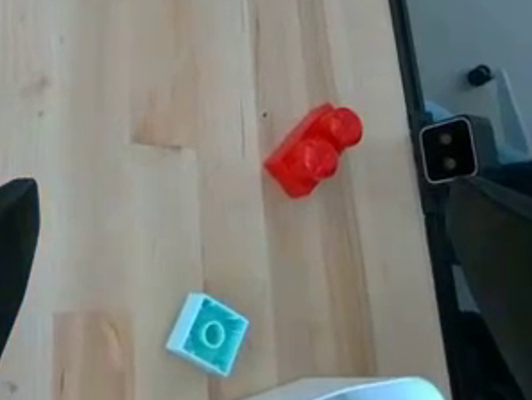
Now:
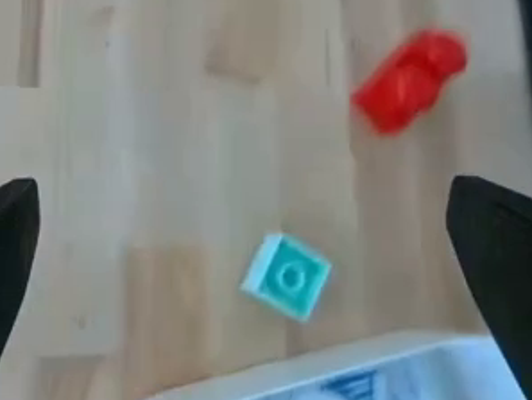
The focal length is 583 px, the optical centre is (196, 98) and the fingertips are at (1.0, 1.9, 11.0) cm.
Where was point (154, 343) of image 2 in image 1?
out of view
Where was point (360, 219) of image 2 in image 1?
[273, 278]
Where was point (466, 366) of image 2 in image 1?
out of view
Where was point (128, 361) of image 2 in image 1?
out of view
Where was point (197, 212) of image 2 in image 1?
[125, 275]
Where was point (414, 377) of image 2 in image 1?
out of view
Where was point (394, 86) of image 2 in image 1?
[302, 155]
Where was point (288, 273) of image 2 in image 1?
[210, 330]
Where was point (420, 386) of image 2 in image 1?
out of view
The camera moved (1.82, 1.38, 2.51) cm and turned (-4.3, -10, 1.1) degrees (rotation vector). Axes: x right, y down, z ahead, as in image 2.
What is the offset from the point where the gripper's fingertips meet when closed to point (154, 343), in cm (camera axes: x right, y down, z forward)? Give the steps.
In image 1: out of view, so can't triangulate
Depth ≈ 28.3 cm
Right of the camera = (x - centre x) · depth / focal length = (154 - 196) · 28.3 / 583 = -2.0 cm
Down from the camera = (y - centre y) · depth / focal length = (343 - 98) · 28.3 / 583 = 11.9 cm
Offset = (right, down, depth) - fingertips = (-2.0, 11.9, 28.3) - (1.0, 1.9, 11.0) = (-3.0, 10.0, 17.3) cm
Between the fingers? no
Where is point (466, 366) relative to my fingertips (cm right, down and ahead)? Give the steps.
In image 1: out of view, so can't triangulate
Depth ≈ 28.6 cm
Right of the camera ≈ 13.4 cm
Down from the camera ≈ 13.3 cm
Offset = (right, down, depth) - fingertips = (13.4, 13.3, 28.6) - (1.0, 1.9, 11.0) = (12.4, 11.4, 17.6) cm
Between the fingers? no
